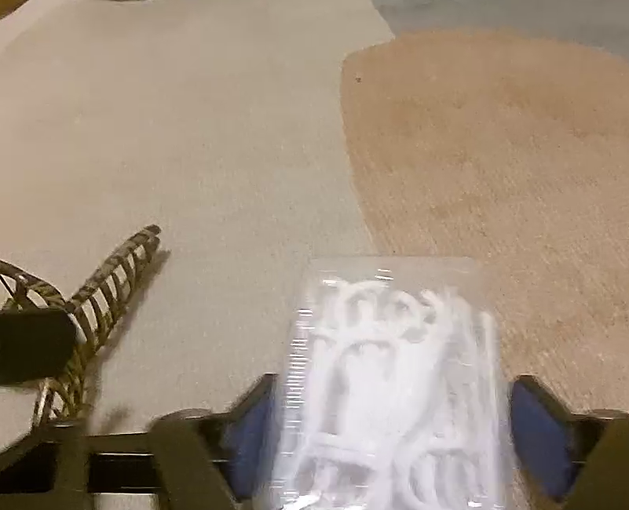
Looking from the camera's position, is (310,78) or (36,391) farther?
(310,78)

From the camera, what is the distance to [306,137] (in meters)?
0.274

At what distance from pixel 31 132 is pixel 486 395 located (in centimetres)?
30.6

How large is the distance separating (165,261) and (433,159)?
12.0 cm

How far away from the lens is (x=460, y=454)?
0.109 meters

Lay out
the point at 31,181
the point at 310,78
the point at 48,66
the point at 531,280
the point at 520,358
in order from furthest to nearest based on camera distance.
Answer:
1. the point at 48,66
2. the point at 310,78
3. the point at 31,181
4. the point at 531,280
5. the point at 520,358

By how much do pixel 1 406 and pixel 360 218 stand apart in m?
0.151

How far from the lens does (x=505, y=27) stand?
352 millimetres

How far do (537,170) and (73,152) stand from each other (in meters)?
0.233

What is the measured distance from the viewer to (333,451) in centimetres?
11.4

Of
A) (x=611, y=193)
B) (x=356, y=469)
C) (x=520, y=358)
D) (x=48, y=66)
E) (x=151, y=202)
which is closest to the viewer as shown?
(x=356, y=469)

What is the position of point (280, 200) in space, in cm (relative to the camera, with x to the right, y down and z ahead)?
(-1.4, -2.2, 24.0)

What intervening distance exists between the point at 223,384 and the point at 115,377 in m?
0.038

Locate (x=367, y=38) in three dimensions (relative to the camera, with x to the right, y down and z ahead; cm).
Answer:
(3.1, -13.7, 35.3)

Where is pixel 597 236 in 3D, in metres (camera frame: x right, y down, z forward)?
(0.106, -0.007, 0.203)

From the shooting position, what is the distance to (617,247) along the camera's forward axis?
198 millimetres

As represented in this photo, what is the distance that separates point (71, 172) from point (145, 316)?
0.119 m

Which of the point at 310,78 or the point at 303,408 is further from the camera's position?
the point at 310,78

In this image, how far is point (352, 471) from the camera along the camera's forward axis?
11.0 centimetres

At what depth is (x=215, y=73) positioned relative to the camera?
339 millimetres

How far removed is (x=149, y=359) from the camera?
18.7 cm

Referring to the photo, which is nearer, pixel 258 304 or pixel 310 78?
pixel 258 304

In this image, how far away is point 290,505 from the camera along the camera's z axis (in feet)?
0.353
